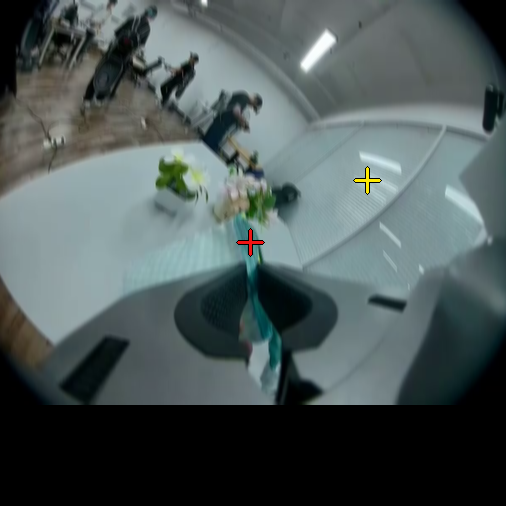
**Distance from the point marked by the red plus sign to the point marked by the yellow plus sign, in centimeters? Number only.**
113.4

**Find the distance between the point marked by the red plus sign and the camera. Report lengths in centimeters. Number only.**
10.6

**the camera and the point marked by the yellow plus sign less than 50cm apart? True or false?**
False.

